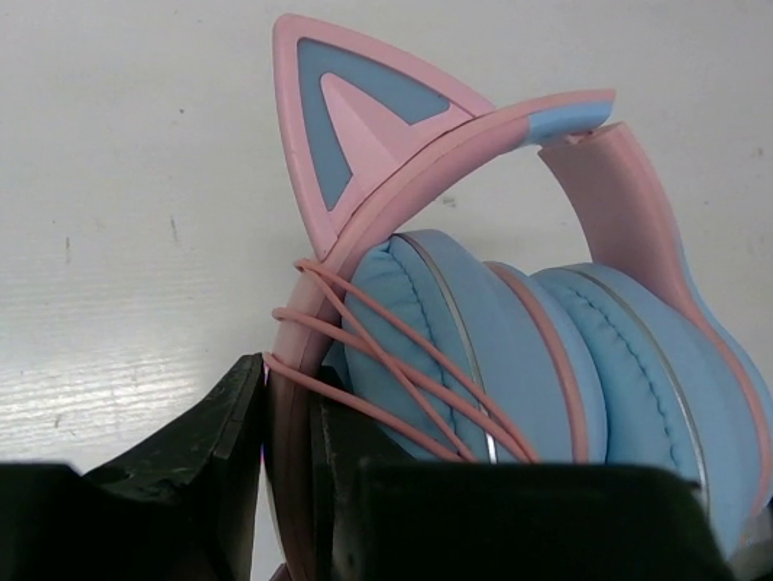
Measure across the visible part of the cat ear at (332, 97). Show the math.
Real size ~ 4.2 cm
Edge pixels: (274, 30), (395, 170)
Size in pixels = sqrt((395 - 274)**2 + (170 - 30)**2) = 185 px
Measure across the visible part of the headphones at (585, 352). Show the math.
Real size ~ 11.5 cm
Edge pixels: (278, 334), (754, 363)
Size in pixels = sqrt((754 - 278)**2 + (363 - 334)**2) = 477 px
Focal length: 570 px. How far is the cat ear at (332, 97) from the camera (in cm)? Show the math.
Distance from the camera = focal length * real size / size in pixels = 570 * 4.2 / 185 = 12.9 cm
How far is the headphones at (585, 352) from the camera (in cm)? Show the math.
Distance from the camera = focal length * real size / size in pixels = 570 * 11.5 / 477 = 13.7 cm
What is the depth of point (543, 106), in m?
0.130
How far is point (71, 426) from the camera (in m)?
0.331
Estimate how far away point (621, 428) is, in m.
0.122
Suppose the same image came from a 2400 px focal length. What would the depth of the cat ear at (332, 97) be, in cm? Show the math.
Distance from the camera = focal length * real size / size in pixels = 2400 * 4.2 / 185 = 54.5 cm
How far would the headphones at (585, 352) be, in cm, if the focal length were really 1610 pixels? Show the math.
Distance from the camera = focal length * real size / size in pixels = 1610 * 11.5 / 477 = 38.8 cm
